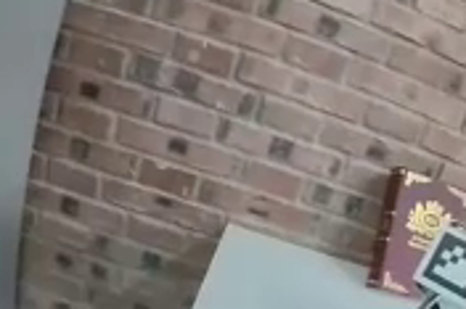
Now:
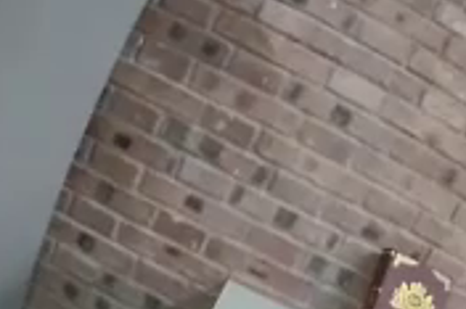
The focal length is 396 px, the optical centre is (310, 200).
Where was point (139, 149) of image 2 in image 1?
[108, 96]
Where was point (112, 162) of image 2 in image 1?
[82, 115]
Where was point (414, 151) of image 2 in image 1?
[414, 57]
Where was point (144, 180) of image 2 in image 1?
[120, 129]
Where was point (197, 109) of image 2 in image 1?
[165, 41]
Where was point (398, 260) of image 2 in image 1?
[409, 179]
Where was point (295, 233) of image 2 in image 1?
[293, 163]
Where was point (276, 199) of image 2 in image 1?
[268, 128]
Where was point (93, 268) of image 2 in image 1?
[83, 232]
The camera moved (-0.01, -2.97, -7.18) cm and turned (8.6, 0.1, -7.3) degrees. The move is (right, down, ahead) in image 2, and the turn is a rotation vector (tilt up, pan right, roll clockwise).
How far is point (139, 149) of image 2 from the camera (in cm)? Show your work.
In image 1: (108, 96)
Lens distortion: too large to triangulate
Estimated depth ≈ 76.5 cm
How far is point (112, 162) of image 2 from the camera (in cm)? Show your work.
In image 1: (82, 115)
Lens distortion: too large to triangulate
Estimated depth ≈ 76.4 cm
